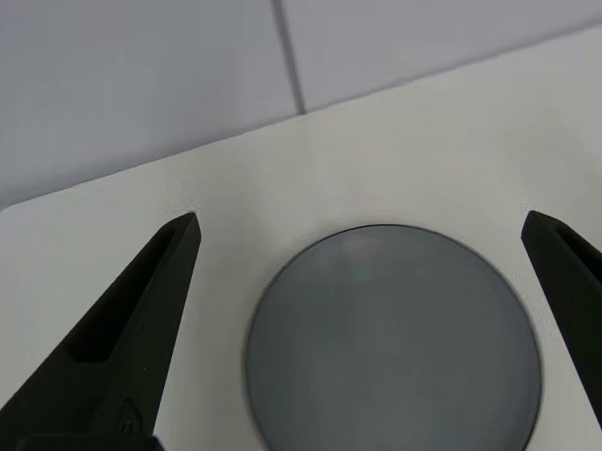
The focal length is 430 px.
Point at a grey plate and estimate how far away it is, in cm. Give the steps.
Pixel: (395, 367)
Edge pixels: (247, 348), (536, 345)
Size in the image = sqrt((536 - 247)^2 + (348 - 345)^2) = 289 px
Real size: about 22.3 cm
Depth = focal length * real size / size in the image = 430 * 22.3 / 289 = 33.2 cm
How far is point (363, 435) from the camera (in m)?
0.317
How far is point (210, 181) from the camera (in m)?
0.463
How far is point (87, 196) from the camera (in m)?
0.473
